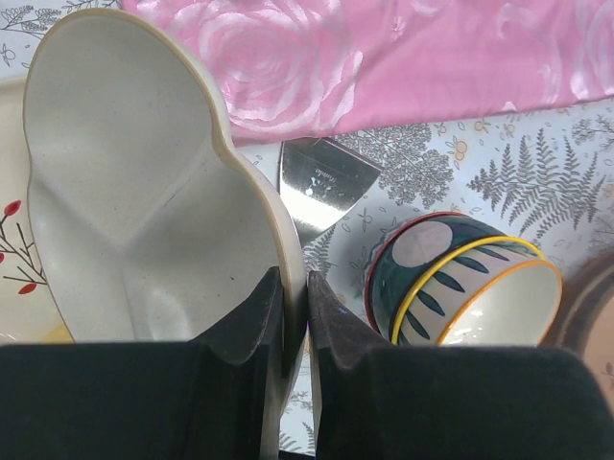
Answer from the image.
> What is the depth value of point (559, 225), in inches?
That's 14.7 in.
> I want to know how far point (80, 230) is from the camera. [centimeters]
Depth: 21.3 cm.
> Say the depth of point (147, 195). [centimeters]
18.9 cm or so.
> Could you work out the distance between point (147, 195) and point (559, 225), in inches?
Close to 15.1 in.
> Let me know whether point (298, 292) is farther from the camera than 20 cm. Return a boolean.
False
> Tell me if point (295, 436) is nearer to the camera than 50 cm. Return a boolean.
True
